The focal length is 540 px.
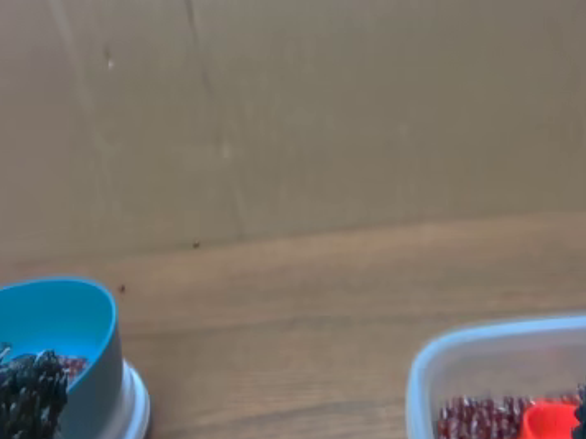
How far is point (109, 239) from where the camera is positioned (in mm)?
657

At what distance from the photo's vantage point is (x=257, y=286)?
53.9 cm

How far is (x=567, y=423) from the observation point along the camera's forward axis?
27.0 cm

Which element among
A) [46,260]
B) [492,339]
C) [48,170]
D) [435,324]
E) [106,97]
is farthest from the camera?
[46,260]

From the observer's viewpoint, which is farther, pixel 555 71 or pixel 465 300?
pixel 555 71

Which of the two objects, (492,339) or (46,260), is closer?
(492,339)

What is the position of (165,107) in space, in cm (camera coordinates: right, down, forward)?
(-13.4, -11.9, 57.0)

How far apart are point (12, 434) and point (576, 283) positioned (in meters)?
0.459

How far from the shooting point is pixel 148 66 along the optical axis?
1.813 feet

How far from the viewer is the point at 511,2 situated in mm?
473

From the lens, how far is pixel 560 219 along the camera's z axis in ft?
1.776

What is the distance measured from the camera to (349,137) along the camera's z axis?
55.6cm

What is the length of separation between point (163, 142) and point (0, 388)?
52.8 cm

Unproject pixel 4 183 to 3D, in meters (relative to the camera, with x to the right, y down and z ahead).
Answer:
(-0.335, -0.043, 0.642)

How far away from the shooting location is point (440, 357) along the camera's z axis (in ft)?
0.993

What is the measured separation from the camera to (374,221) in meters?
0.597

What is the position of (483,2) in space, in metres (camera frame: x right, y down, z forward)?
(0.178, -0.203, 0.477)

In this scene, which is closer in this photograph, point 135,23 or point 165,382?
point 165,382

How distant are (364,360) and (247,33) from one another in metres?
0.328

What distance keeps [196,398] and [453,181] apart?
0.335 m

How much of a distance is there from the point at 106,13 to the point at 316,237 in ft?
1.050

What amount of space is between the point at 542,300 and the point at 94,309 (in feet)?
1.147

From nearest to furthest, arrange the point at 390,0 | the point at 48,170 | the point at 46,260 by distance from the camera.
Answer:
the point at 390,0, the point at 48,170, the point at 46,260
